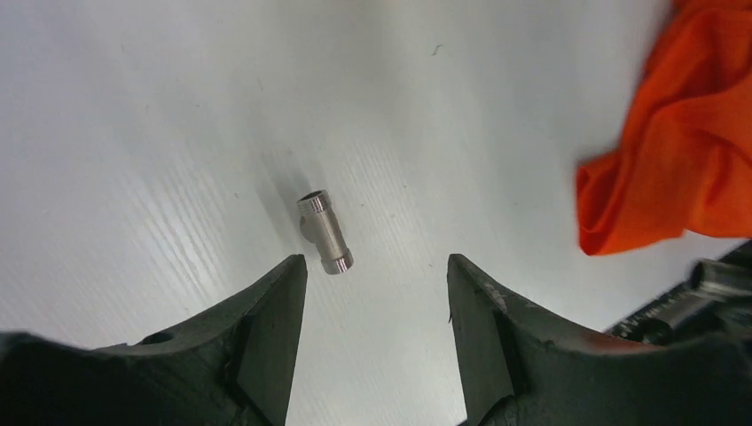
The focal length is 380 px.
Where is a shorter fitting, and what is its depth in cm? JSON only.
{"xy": [319, 226], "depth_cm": 23.3}
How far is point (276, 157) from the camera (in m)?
0.24
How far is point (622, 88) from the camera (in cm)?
32.4
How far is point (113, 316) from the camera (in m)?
0.23
